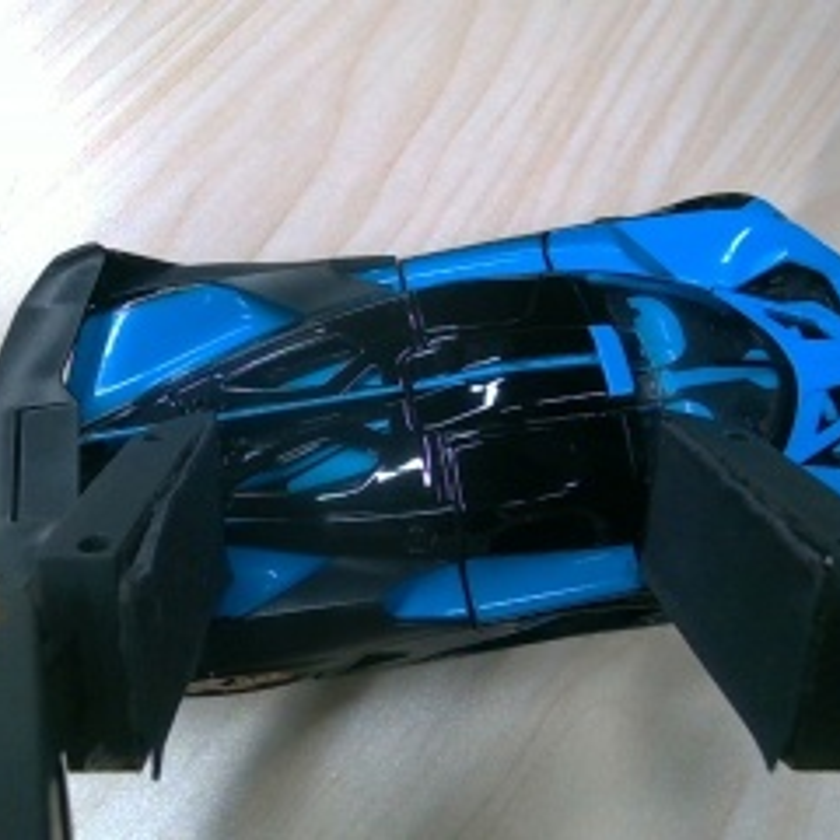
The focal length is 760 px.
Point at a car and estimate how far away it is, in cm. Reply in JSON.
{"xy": [439, 390], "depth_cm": 11.1}
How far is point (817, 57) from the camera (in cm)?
18.3
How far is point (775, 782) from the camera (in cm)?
11.5
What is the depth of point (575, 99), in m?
0.18
